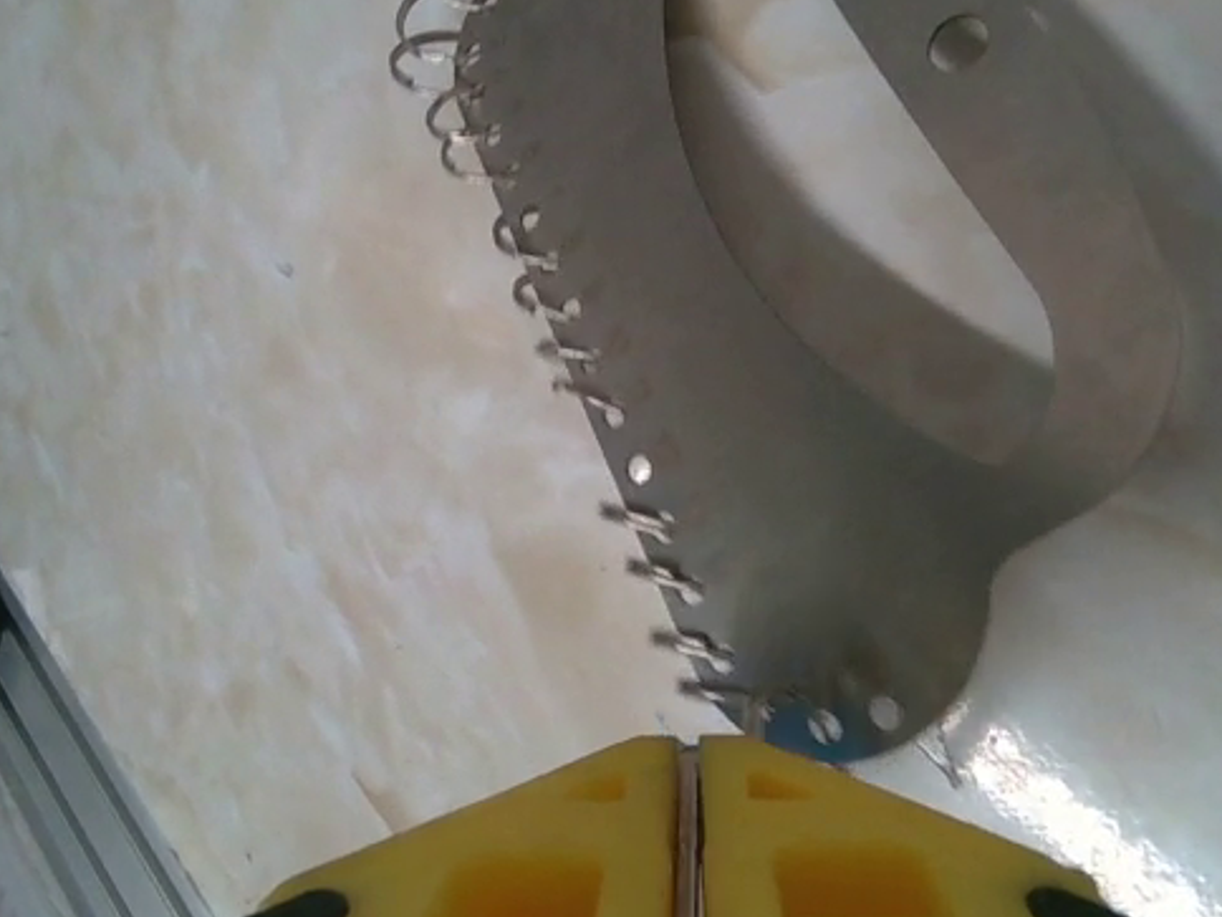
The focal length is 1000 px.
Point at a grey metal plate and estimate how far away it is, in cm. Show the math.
Position in the image: (844, 544)
Opposite edges: (588, 385), (1115, 159)
Span in the image = sqrt((1115 - 588)**2 + (385 - 159)**2) = 573 px
Physical span ~ 9.0 cm
Depth = focal length * physical span / span in the image = 1000 * 9.0 / 573 = 15.7 cm
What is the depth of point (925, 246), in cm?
14.7
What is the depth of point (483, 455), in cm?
20.3
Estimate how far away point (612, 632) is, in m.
0.186
